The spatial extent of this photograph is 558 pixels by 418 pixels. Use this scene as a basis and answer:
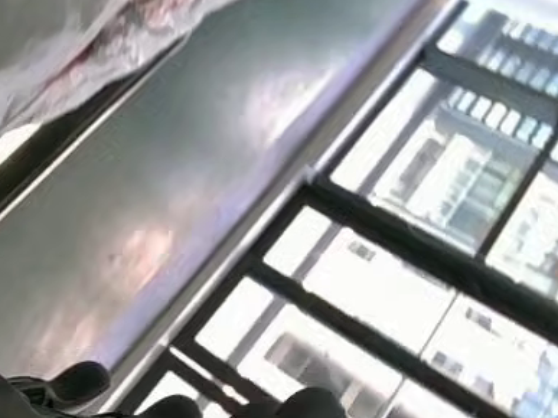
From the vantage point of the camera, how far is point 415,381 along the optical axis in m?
1.866

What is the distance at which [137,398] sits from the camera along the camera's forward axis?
183.9 cm

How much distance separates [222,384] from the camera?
186.5cm

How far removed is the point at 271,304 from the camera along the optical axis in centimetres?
197.2

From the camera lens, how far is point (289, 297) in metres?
1.969

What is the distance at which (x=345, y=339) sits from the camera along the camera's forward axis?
1.924m
